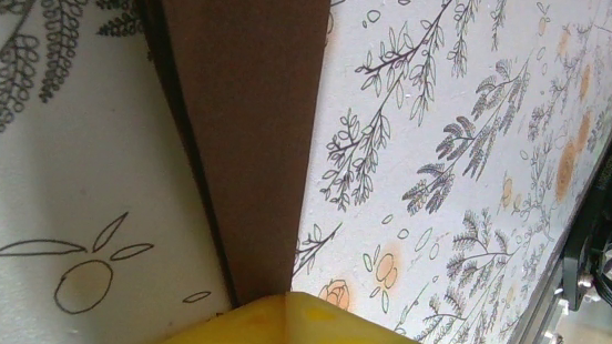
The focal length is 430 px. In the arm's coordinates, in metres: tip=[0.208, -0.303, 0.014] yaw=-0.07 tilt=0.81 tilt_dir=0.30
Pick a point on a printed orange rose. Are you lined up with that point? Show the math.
Printed orange rose: at (336, 293)
Spot straight below the gripper: (277, 312)
Error right in the image ≈ 0.020 m
Error up in the image ≈ -0.004 m
Image right, in the arm's axes = (cos(yaw), sin(yaw)) = (cos(-0.07), sin(-0.07)) = (0.998, -0.070)
Image up, in the arm's axes = (-sin(yaw), cos(yaw)) = (0.070, 0.998)
Move = error right × image right + error up × image up = 0.020 × (0.998, -0.070) + (-0.004) × (0.070, 0.998) = (0.020, -0.005) m
Target = tip + move = (0.208, -0.303) + (0.020, -0.005) = (0.228, -0.308) m
Distance to move = √(0.020² + (-0.005)²) = 0.021 m
Lined up (within 0.02 m)? 0.021 ≥ 0.02, so no
